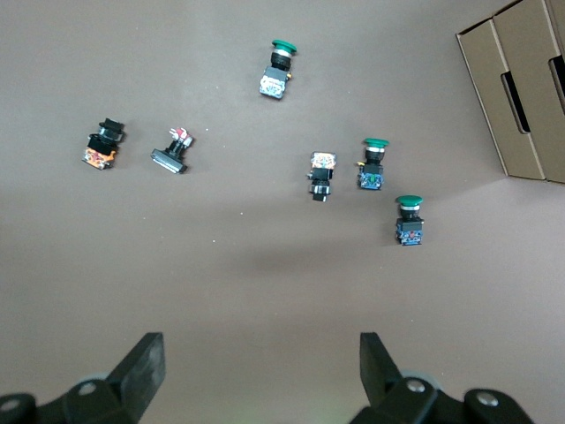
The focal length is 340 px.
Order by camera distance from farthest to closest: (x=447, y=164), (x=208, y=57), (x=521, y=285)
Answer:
(x=521, y=285) > (x=447, y=164) > (x=208, y=57)

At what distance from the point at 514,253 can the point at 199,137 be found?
0.564 m

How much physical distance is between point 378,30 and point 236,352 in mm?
586

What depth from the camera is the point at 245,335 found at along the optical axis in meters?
0.611

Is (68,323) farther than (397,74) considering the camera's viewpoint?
Yes

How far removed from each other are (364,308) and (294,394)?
21.3 centimetres

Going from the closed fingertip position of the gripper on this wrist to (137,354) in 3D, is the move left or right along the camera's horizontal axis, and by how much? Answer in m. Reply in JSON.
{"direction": "left", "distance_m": 0.045}

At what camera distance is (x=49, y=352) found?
2.020 ft

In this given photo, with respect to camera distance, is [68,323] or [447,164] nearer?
[447,164]

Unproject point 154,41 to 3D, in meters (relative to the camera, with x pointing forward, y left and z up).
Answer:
(0.511, 0.196, 0.258)

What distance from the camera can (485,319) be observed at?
0.608 m

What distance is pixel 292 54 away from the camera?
1.692ft

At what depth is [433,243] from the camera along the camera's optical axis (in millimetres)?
579

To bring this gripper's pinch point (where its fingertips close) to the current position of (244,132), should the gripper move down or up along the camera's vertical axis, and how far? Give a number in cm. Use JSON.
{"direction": "up", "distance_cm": 18.8}

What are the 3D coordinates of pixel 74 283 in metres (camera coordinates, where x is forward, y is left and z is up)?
(0.588, 0.365, -0.121)

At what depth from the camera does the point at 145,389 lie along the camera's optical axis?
130 mm

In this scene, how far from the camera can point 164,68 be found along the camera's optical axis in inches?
20.40

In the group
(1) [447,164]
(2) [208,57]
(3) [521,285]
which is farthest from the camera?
(3) [521,285]

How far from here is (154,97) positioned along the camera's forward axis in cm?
52.7

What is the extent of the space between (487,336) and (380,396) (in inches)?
24.53

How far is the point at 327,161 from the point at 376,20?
0.221 m

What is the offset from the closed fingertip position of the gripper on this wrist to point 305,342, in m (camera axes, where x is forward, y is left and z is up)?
(0.451, -0.047, -0.173)

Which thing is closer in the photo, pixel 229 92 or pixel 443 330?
pixel 229 92

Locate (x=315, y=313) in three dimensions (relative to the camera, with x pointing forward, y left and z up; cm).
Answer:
(60.3, -5.4, -17.6)

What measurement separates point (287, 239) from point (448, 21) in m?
0.417

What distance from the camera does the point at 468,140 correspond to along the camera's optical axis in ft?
1.783

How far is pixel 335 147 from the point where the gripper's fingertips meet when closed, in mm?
425
